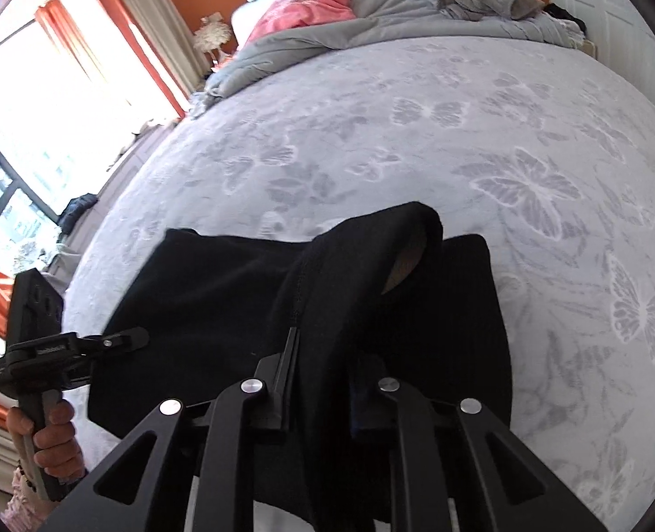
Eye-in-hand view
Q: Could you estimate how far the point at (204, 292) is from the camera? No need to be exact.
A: It's about 22 cm away.
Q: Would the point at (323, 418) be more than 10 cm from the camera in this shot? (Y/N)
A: N.
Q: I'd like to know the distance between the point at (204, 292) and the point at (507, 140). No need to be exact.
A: Around 39 cm, point to point.
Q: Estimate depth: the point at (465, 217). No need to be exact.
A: I'd say 23 cm.
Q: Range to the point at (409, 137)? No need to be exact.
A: Around 32 cm.
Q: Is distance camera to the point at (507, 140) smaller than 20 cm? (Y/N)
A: N.
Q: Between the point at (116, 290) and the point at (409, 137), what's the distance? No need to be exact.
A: roughly 52 cm
